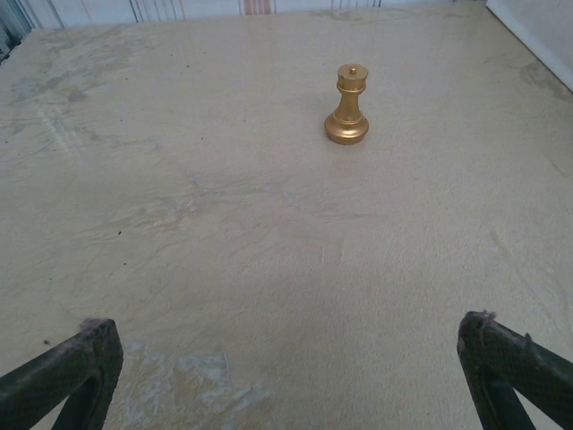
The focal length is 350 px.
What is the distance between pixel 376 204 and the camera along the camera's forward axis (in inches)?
7.86

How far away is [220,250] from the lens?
7.32 inches

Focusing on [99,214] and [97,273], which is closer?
[97,273]

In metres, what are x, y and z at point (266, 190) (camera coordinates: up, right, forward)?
(0.013, -0.010, 0.210)

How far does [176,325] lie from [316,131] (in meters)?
0.154

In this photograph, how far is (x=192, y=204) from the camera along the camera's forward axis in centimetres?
20.6

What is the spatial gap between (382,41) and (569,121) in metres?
0.162

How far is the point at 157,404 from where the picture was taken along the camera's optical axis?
0.143 meters

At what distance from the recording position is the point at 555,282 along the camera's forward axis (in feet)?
0.546

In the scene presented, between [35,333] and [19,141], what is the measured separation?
0.518ft

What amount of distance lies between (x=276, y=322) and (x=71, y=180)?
0.164 metres

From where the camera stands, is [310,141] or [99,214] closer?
[99,214]

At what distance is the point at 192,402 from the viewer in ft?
0.467

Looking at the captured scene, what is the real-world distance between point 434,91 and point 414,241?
0.144 meters

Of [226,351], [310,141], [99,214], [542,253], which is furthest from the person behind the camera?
[310,141]

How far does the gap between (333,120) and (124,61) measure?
0.693 feet

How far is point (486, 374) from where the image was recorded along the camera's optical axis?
0.082 m

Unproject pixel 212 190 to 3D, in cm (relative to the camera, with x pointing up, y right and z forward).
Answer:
(1.4, -4.3, 21.2)

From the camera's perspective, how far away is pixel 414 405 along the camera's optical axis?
13.8 centimetres

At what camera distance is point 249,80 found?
0.286 meters

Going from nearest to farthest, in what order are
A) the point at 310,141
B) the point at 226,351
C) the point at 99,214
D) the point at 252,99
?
the point at 226,351, the point at 99,214, the point at 310,141, the point at 252,99

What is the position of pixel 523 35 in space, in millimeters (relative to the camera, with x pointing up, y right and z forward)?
(157, 213, 306)

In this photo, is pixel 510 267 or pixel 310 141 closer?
pixel 510 267
